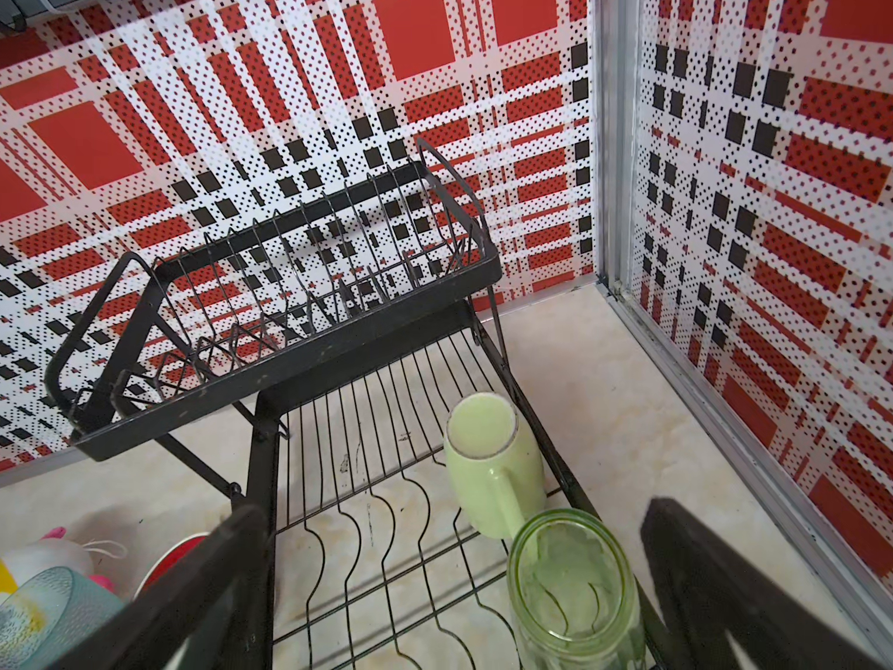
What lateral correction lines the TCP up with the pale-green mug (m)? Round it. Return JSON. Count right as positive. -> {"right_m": 0.03}
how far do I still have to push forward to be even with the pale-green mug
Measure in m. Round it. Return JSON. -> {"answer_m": 0.15}
